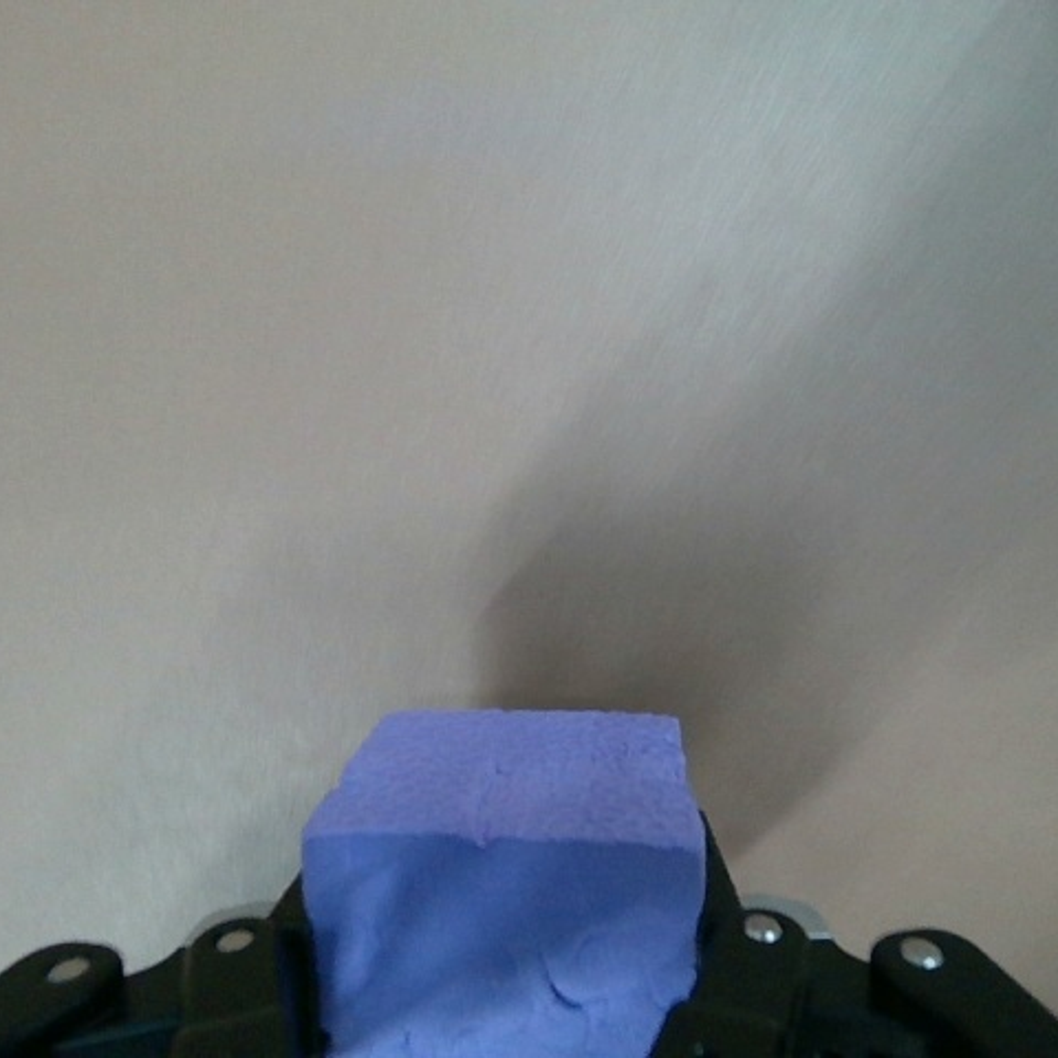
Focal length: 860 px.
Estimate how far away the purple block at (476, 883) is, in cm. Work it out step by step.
Physical size ≈ 5.6 cm
Edges: (305, 883), (704, 883)
Apparent size = 704 - 305 = 399 px
Distance from the camera = focal length · physical size / apparent size = 860 · 5.6 / 399 = 12.1 cm
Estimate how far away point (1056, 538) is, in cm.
19.1
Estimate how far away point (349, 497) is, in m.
0.197
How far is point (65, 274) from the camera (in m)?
0.195
